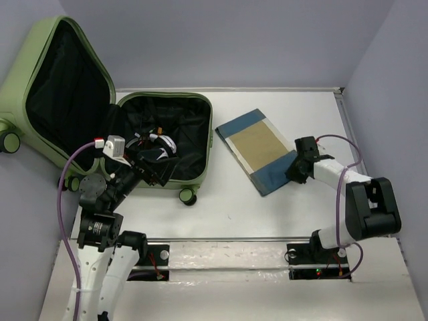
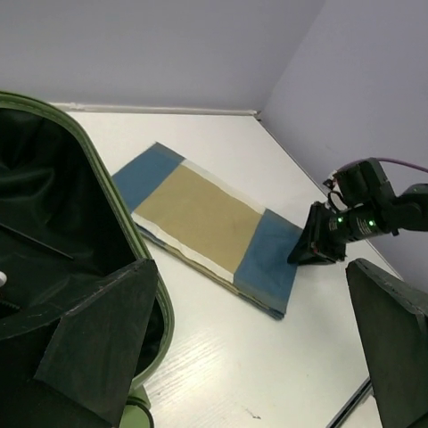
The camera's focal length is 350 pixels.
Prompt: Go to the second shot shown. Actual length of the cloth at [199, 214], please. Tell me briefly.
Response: It's about 14.6 inches long.

